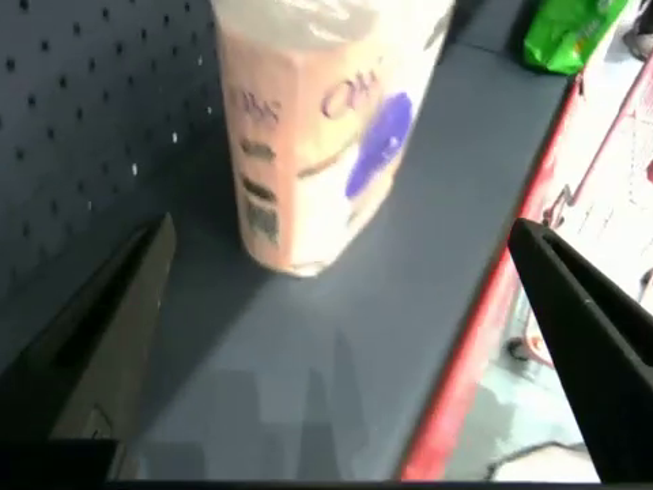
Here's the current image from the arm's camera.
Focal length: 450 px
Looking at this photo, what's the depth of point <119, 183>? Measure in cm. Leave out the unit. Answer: 36.8
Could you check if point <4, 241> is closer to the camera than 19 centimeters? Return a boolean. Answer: false
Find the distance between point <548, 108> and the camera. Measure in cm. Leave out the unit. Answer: 44.5
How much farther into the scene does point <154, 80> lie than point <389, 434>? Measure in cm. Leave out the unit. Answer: 9.3
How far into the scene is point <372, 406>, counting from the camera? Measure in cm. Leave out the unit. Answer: 27.6
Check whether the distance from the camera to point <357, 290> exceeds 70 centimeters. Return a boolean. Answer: false
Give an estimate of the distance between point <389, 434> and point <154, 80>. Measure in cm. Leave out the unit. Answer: 31.6
